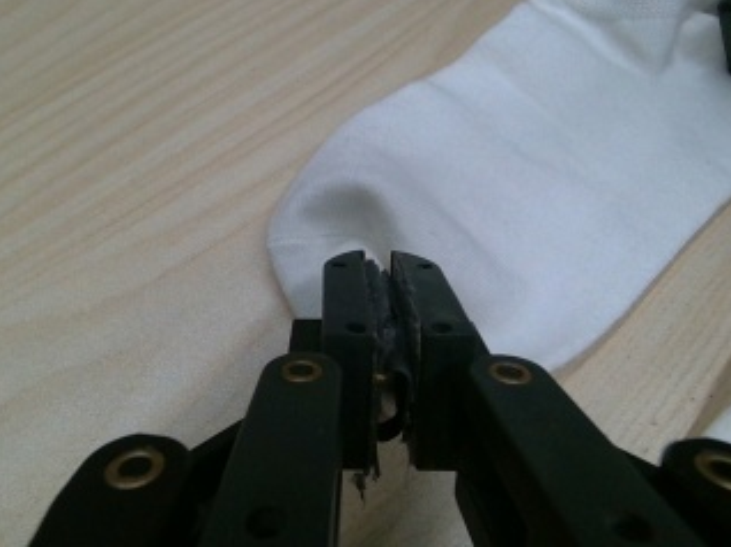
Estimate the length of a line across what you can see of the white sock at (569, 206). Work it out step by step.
Real size: about 8.3 cm
Opposite edges: (446, 68), (642, 288)
Apparent size = sqrt((642 - 446)^2 + (288 - 68)^2) = 295 px
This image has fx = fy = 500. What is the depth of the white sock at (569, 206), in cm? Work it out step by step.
Depth = focal length * real size / apparent size = 500 * 8.3 / 295 = 14.1 cm
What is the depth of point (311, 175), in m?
0.11
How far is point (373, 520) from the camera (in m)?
0.10
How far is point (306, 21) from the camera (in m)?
0.16
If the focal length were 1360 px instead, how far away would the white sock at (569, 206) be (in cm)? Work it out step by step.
Depth = focal length * real size / apparent size = 1360 * 8.3 / 295 = 38.3 cm
